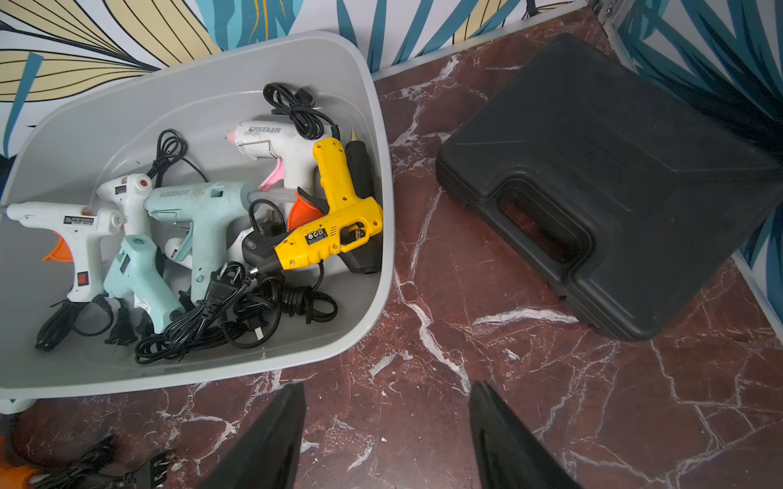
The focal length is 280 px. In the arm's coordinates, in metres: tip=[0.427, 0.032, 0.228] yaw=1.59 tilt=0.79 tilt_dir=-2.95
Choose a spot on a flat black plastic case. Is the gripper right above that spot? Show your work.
Flat black plastic case: pixel (613, 181)
Where the gripper would land: (418, 356)
Gap right in the picture ≈ 0.176 m
Gap up in the picture ≈ 0.140 m
Picture right, in the arm's axes = (cos(yaw), sin(yaw)) = (cos(1.59), sin(1.59)) = (-0.019, 1.000)
Picture up, in the arm's axes = (-sin(yaw), cos(yaw)) = (-1.000, -0.019)
Move = gap right × picture right + gap up × picture up = 0.176 × (-0.019, 1.000) + 0.140 × (-1.000, -0.019) = (-0.143, 0.173) m
New position = tip + move = (0.427, 0.032) + (-0.143, 0.173) = (0.284, 0.205) m
Length of the move = √((-0.143)² + 0.173²) = 0.224 m
Lined up (within 0.02 m)? 0.224 ≥ 0.02, so no
